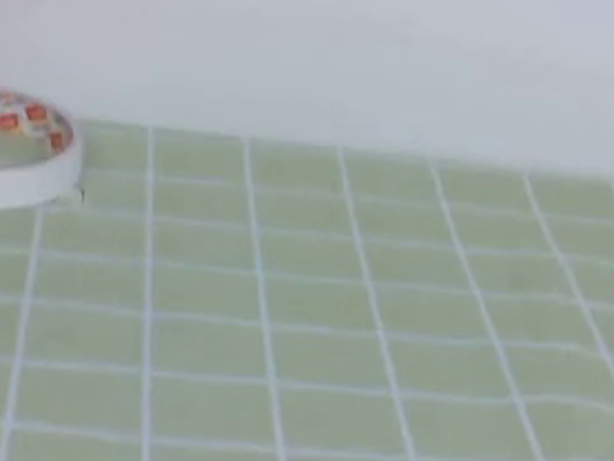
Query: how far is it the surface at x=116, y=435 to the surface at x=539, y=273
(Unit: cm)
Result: 23.8
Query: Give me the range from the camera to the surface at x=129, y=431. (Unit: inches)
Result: 18.5
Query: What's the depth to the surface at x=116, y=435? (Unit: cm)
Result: 46.8
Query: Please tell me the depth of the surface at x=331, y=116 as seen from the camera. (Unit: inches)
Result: 27.5
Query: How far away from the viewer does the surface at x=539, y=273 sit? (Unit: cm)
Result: 62.1
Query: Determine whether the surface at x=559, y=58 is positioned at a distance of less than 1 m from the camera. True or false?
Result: true
